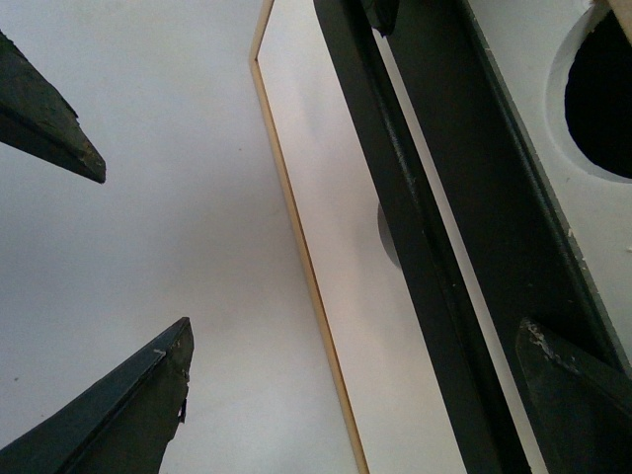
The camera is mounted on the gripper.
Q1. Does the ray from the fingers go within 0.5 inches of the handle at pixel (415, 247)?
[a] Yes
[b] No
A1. [b] No

